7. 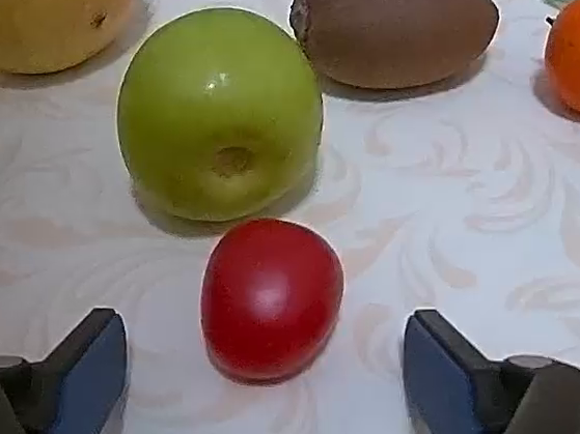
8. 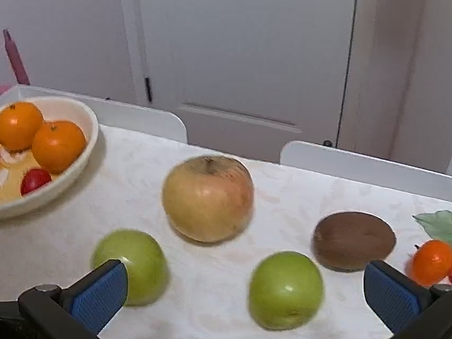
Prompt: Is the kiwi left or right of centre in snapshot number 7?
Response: right

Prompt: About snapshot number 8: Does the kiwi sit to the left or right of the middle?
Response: right

